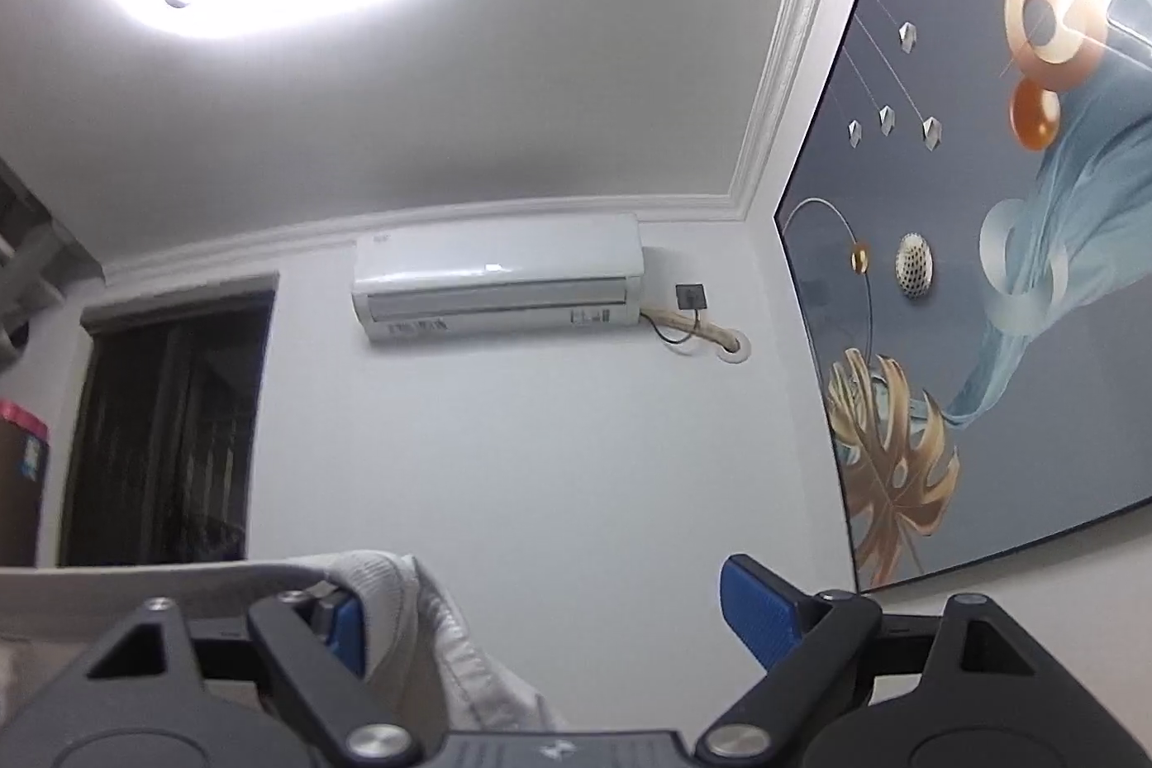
What's the span of the air conditioner along its longest direction? In centimetres, please. -> The real-world length of the air conditioner comes to approximately 81.4 centimeters.
Which is the more faraway one, the large painting or the air conditioner? -> Between the large painting and the air conditioner, the more distant from the lens is the air conditioner.
Hey, how wide's the air conditioner? In centimetres, please. -> The physical width of the air conditioner comes out to 33.1 centimeters.
